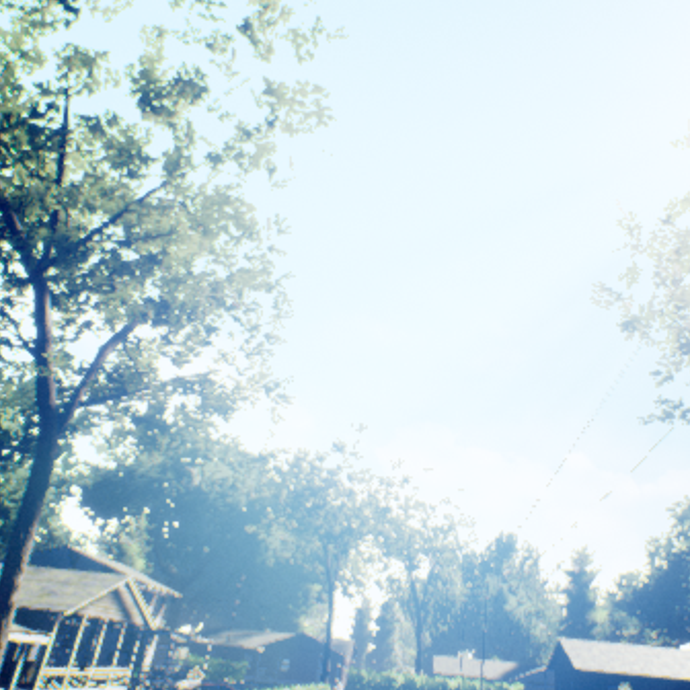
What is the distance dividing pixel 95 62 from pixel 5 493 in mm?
54974

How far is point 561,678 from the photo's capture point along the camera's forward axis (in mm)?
50587

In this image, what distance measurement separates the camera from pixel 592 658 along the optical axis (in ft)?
151

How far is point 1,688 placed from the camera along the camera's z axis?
104 ft

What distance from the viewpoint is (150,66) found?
1942 centimetres

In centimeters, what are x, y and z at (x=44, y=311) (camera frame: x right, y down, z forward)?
(-847, -94, 2127)

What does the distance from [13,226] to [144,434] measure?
728 cm

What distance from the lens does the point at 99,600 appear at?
36.6 m

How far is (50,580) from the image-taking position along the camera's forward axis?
37.0 metres

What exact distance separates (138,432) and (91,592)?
16.5m

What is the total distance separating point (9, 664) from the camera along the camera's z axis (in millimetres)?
36549

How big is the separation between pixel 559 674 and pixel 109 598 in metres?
35.8

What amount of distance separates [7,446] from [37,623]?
3598 cm

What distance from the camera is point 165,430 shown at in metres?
23.2

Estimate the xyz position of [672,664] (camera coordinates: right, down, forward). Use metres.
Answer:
(24.73, 24.05, 45.15)

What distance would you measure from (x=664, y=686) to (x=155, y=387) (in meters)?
43.0

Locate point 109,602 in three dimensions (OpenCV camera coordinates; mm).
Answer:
(-11974, 13864, 37690)

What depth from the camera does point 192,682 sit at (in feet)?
195
